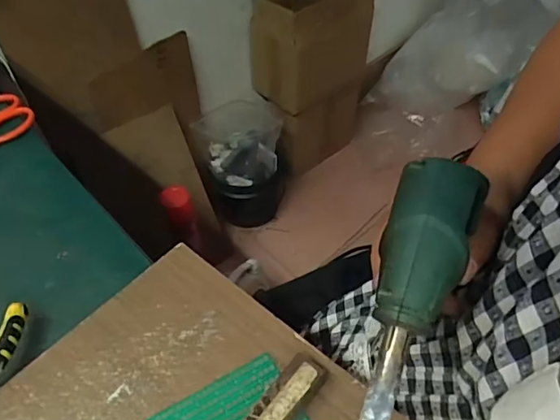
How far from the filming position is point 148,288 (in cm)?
33.2

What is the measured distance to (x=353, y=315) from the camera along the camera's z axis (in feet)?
1.38

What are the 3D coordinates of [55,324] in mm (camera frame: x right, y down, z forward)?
(-157, 80, 325)

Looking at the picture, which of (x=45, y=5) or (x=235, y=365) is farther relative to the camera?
(x=45, y=5)

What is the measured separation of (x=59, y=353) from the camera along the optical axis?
0.30 meters

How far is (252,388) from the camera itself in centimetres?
28.5

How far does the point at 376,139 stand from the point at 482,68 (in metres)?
0.29

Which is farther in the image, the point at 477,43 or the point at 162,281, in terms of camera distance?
the point at 477,43

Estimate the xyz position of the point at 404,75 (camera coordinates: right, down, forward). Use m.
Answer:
(0.321, -0.350, 1.270)

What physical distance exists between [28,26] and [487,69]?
98.9cm

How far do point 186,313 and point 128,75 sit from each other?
27.49 inches

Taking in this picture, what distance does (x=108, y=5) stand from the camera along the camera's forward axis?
0.79 m

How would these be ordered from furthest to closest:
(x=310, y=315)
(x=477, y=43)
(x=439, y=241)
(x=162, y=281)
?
1. (x=477, y=43)
2. (x=310, y=315)
3. (x=162, y=281)
4. (x=439, y=241)

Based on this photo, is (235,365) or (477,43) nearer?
(235,365)

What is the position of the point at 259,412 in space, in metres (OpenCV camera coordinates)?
(-0.011, 0.111, 0.261)

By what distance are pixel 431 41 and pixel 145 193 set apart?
0.77 m

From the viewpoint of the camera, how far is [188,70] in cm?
98.3

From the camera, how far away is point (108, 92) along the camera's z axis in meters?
0.92

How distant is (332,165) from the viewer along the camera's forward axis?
1.28 m

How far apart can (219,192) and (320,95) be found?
1.063 ft

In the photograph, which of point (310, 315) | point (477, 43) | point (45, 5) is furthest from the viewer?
point (477, 43)

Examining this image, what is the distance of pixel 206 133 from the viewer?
1.05 m

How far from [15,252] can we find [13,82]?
452mm
